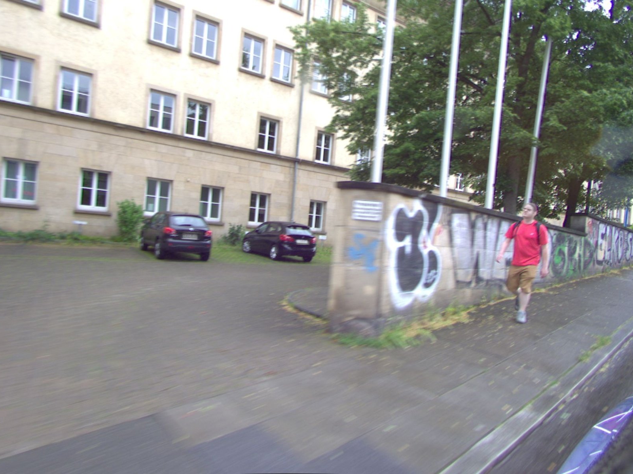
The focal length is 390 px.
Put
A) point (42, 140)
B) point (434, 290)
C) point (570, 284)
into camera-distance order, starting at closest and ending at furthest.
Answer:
point (434, 290) → point (570, 284) → point (42, 140)

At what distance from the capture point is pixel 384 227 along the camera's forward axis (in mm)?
4959

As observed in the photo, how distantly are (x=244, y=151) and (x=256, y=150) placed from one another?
610 mm

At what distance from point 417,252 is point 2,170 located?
1656 cm

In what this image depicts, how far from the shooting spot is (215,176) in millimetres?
19073

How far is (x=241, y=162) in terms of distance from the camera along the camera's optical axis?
19821 mm

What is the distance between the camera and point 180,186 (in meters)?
18.2

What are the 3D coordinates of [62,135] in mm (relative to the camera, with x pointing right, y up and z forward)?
(-10380, 4003, 15375)

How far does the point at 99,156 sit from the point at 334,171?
1235cm

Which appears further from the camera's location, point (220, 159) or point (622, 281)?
point (220, 159)

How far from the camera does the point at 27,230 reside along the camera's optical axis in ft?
48.8

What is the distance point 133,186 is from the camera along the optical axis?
16990mm

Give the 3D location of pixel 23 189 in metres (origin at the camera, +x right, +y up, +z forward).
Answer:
(-12.00, 1.87, 15.32)

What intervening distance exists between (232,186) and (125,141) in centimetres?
528

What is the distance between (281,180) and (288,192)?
2.52 feet

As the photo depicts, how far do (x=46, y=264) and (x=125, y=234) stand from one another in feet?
23.2

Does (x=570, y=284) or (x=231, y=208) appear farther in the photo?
(x=231, y=208)

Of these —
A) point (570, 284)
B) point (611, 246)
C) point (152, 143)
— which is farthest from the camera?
point (152, 143)

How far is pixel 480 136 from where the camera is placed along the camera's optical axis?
37.2ft

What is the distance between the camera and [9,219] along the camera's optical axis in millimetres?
14563

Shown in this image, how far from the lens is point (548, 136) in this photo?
449 inches

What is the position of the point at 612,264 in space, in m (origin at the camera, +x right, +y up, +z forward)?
(9.58, -0.87, 13.41)
